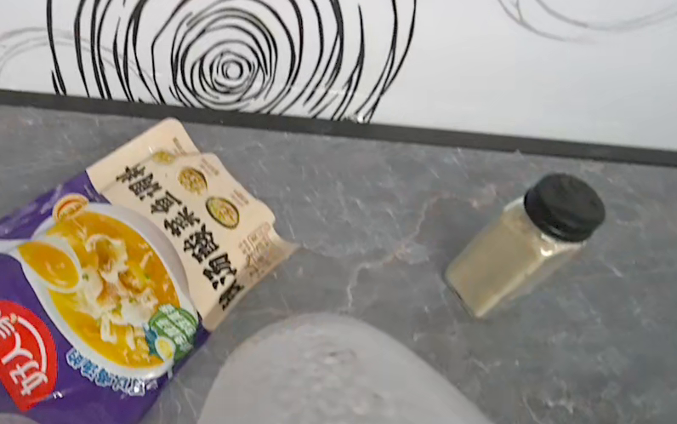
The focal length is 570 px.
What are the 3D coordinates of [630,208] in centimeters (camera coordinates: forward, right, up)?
(60.5, 23.8, 0.0)

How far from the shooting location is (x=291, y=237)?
0.461m

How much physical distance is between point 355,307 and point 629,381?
0.660ft

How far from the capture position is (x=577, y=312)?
0.513 metres

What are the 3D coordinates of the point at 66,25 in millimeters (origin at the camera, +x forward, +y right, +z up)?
(457, -230, 152)

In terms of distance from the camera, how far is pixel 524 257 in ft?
1.402

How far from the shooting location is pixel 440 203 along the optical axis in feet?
1.752

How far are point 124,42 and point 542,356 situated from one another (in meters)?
0.404

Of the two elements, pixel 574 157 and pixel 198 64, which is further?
pixel 574 157

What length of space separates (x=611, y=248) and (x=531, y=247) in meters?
0.176

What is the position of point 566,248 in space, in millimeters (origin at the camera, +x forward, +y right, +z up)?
(422, 133, -23)

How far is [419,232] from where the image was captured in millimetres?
508

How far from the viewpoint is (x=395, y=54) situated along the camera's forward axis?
555 mm

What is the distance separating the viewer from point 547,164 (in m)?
0.605

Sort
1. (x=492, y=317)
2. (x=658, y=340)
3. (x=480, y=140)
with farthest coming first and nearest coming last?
(x=480, y=140) > (x=658, y=340) > (x=492, y=317)

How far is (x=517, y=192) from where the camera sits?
1.874 feet

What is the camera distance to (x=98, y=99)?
50.0 cm

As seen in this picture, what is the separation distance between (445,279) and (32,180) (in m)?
0.331

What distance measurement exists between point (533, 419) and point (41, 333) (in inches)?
13.42

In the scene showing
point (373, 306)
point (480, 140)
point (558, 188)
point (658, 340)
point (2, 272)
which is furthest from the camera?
point (480, 140)

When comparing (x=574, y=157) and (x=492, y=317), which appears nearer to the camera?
(x=492, y=317)

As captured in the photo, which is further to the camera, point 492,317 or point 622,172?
point 622,172

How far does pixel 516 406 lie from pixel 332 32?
1.013 feet
